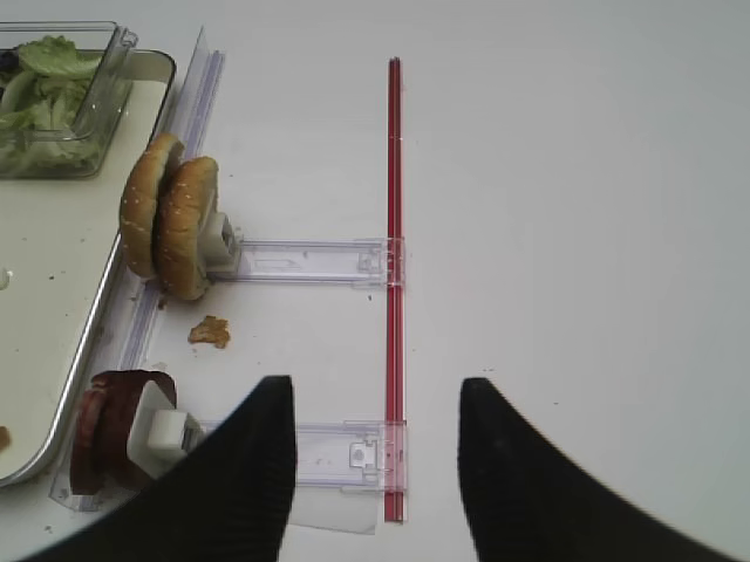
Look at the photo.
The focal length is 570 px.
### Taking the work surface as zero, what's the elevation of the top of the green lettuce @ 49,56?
0.04 m

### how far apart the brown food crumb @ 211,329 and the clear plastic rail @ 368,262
0.11 m

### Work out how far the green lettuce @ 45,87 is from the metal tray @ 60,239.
0.15 m

